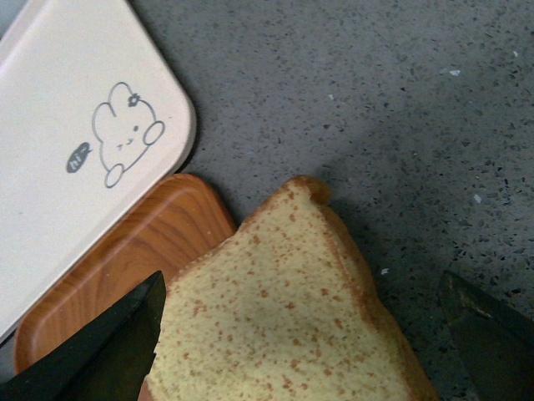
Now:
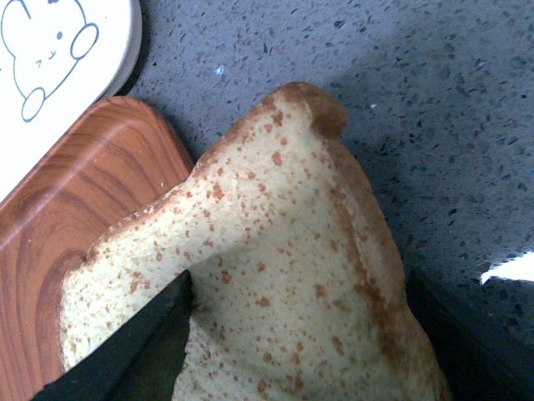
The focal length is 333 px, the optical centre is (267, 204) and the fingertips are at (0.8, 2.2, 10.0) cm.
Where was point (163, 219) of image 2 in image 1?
[218, 260]
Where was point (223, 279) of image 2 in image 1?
[262, 295]
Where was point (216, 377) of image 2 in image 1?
[261, 365]
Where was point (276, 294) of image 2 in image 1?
[298, 299]
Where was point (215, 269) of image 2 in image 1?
[256, 289]
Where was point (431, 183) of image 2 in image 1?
[389, 230]
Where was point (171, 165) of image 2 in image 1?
[215, 219]
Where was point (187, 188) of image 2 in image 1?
[235, 239]
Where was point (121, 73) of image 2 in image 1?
[181, 156]
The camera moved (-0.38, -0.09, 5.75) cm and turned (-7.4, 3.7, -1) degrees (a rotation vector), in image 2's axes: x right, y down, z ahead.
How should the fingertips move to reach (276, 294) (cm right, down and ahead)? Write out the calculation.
Same point in image 1: (298, 299)
Lens distortion: small
Corrected for the turn = (298, 299) rotated by (7.4, -3.7, 1) degrees = (275, 254)
Shift in y = 254 - 294 = -40 px
Pixels from centre = 254 - 204 = 50 px
Depth = (focal length * move down - pixels from centre * move ahead) / shift = (333 * (-0.09) - 50 * 5.75) / (-40) = (-29.97 - 287.5) / (-40) = -317.47 / (-40) = 7.9 cm
Right of the camera = (x - centre x) * depth / focal length = (276 - 267) * 7.9 / 333 = 0.2 cm
Down from the camera = (y - centre y) * depth / focal length = (294 - 204) * 7.9 / 333 = 2.1 cm
From the fingertips = (right, down, depth) - fingertips = (0.2, 2.1, 7.9) - (0.8, 2.2, 10.0) = (-0.6, -0.1, -2.1) cm
Would closing now pinch that exact spot? maybe
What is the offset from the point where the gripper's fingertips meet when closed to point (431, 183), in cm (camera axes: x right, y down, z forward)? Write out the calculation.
Same point in image 1: (389, 230)
Lens distortion: small
Corrected for the turn = (389, 230) rotated by (7.4, -3.7, 1) degrees = (365, 189)
Shift in x = 365 - 431 = -66 px
Pixels from centre = 365 - 267 = 98 px
Depth = (focal length * move right - pixels from centre * move ahead) / shift = (333 * (-0.38) - 98 * 5.75) / (-66) = (-126.54 - 563.5) / (-66) = -690.04 / (-66) = 10.5 cm
Right of the camera = (x - centre x) * depth / focal length = (431 - 267) * 10.5 / 333 = 5.2 cm
Down from the camera = (y - centre y) * depth / focal length = (183 - 204) * 10.5 / 333 = -0.7 cm
From the fingertips = (right, down, depth) - fingertips = (5.2, -0.7, 10.5) - (0.8, 2.2, 10.0) = (4.4, -2.9, 0.5) cm
Would closing now pinch that exact spot? no
